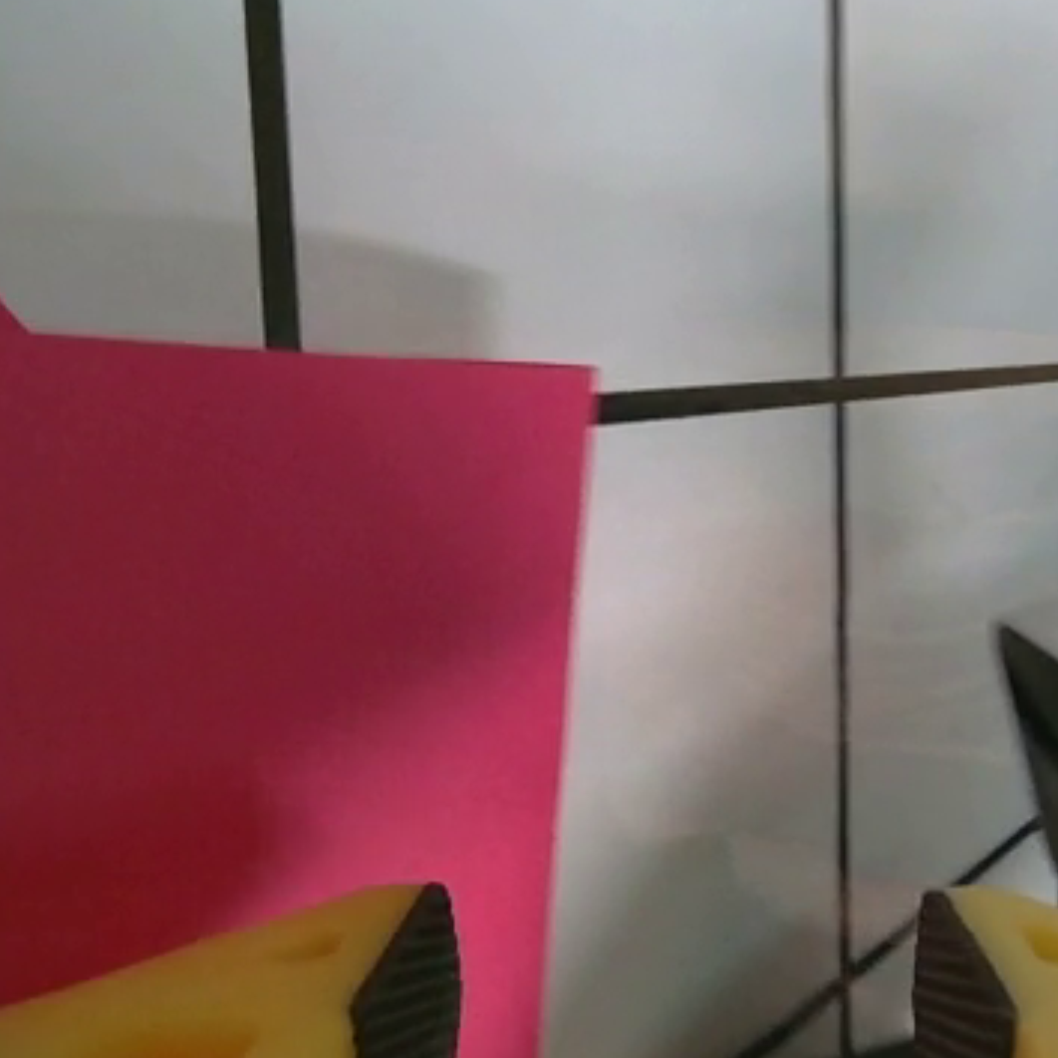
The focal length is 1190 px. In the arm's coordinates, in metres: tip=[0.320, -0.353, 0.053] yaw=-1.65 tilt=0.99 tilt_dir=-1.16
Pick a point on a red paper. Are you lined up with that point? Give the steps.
Red paper: pixel (132, 650)
Going straight down, the gripper lands at: (361, 836)
Offset right in the picture ≈ -0.023 m
Offset up in the picture ≈ 0.022 m
Picture right, in the arm's axes = (cos(yaw), sin(yaw)) = (cos(-1.65), sin(-1.65)) = (-0.079, -0.997)
Picture up, in the arm's axes = (-sin(yaw), cos(yaw)) = (0.997, -0.079)
Move = offset right × picture right + offset up × picture up = -0.023 × (-0.079, -0.997) + 0.022 × (0.997, -0.079) = (0.024, 0.021) m
Target = tip + move = (0.320, -0.353) + (0.024, 0.021) = (0.344, -0.332) m
Length of the move = √(0.024² + 0.021²) = 0.032 m
Lined up (within 0.02 m)? 0.032 ≥ 0.02, so no
